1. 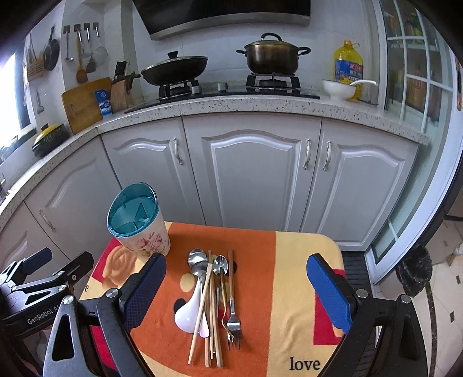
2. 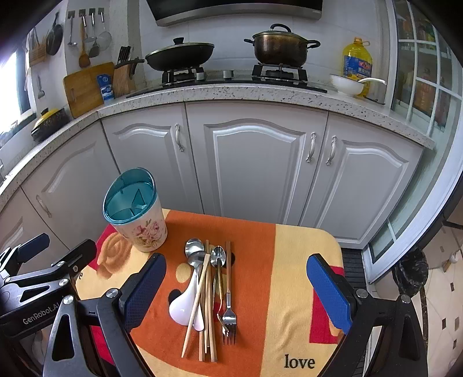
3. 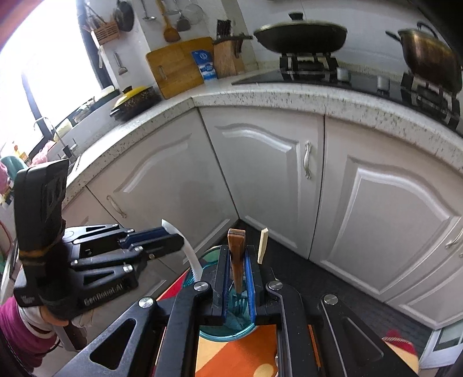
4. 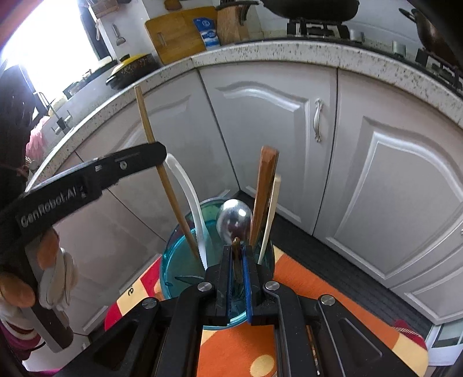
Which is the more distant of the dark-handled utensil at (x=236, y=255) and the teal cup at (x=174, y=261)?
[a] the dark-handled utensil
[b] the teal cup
b
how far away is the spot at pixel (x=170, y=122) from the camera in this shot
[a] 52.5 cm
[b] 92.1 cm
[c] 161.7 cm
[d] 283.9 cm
a
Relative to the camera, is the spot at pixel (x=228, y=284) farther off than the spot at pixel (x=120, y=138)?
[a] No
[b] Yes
a
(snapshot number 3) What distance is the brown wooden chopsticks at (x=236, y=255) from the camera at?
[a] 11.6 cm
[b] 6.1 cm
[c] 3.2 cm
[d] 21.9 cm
a
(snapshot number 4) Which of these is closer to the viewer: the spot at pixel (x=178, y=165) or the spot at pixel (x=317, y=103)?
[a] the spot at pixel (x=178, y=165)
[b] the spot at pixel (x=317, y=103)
a
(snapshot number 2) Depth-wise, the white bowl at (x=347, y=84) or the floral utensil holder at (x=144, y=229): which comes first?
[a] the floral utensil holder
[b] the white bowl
a
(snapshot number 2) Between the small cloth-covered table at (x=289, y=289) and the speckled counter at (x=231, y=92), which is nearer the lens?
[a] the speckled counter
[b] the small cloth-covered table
b
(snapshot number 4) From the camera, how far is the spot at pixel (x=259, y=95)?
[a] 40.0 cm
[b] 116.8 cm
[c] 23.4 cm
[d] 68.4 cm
a
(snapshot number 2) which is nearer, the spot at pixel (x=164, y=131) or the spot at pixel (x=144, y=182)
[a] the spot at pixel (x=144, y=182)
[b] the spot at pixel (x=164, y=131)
a
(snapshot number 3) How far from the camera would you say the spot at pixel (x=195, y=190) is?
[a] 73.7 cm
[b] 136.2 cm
a
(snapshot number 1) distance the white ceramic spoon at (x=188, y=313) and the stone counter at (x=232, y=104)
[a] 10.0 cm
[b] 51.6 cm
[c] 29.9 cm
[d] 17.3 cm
b
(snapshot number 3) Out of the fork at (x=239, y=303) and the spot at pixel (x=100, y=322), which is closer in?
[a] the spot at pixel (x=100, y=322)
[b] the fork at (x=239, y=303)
b
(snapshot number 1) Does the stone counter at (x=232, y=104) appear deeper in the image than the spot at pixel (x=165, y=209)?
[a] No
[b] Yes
a
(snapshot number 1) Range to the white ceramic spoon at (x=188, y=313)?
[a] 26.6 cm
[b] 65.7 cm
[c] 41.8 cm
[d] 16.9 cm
a
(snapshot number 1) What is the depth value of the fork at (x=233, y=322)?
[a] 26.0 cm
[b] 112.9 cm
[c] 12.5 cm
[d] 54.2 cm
a
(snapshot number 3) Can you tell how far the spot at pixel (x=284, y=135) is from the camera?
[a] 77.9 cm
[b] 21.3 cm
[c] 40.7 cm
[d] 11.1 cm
c
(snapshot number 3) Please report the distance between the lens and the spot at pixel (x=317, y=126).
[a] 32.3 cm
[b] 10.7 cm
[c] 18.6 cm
a
